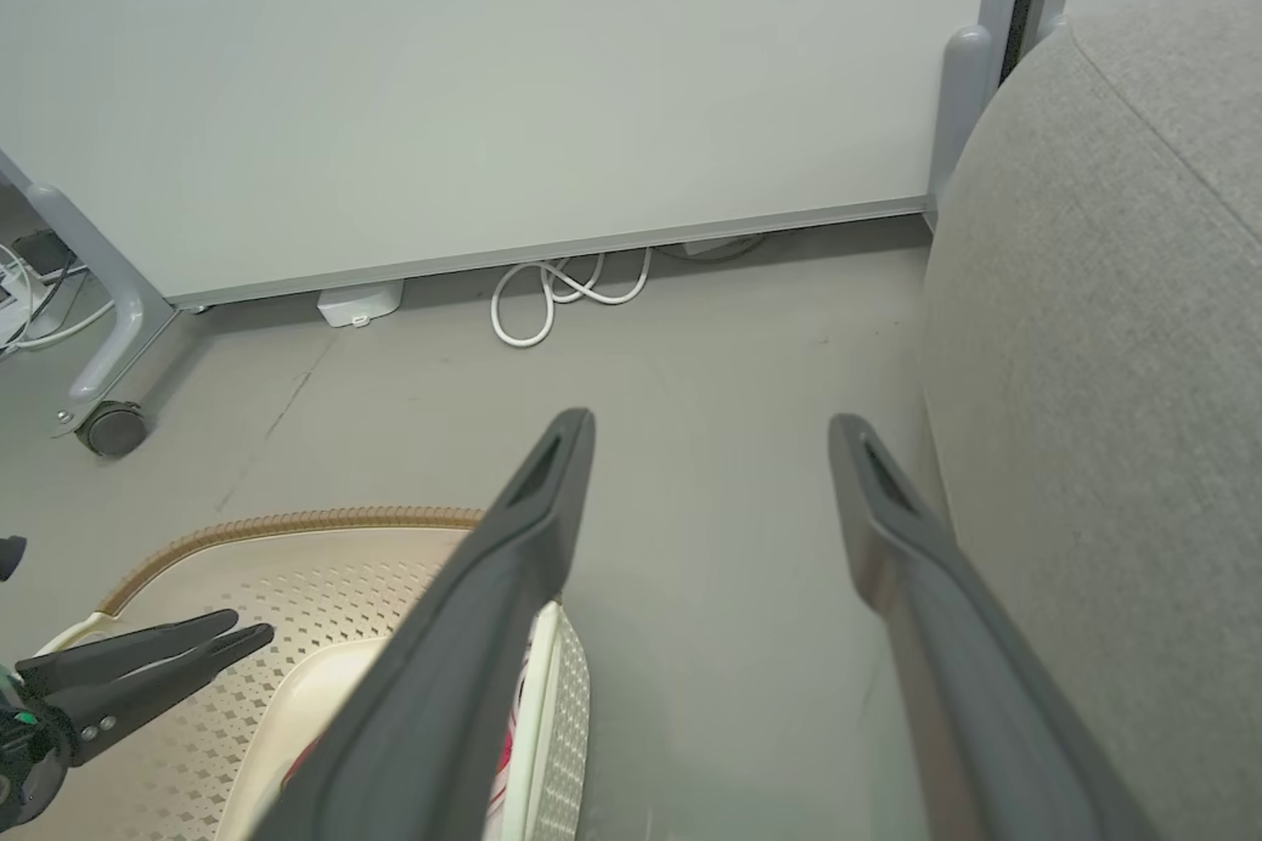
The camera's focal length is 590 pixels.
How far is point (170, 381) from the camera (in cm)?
72.8
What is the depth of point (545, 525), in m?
0.082
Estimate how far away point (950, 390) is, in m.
0.334
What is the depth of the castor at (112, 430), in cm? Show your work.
True size ≈ 6.5 cm
Edge pixels: (93, 450), (137, 405)
Size in pixels = √((137 - 93)² + (450 - 405)²) = 63 px
Distance from the camera = focal length × true size / size in pixels = 590 × 6.5 / 63 = 60.9 cm
